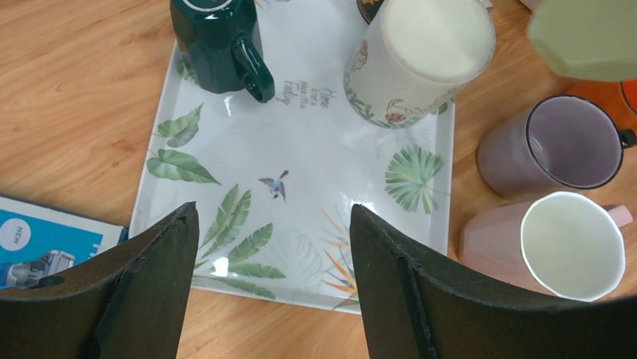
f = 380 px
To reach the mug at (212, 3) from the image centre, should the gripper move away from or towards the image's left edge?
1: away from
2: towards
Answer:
2
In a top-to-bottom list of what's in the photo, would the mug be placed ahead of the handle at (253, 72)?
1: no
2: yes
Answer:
2
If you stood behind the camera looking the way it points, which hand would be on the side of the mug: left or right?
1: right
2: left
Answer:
2
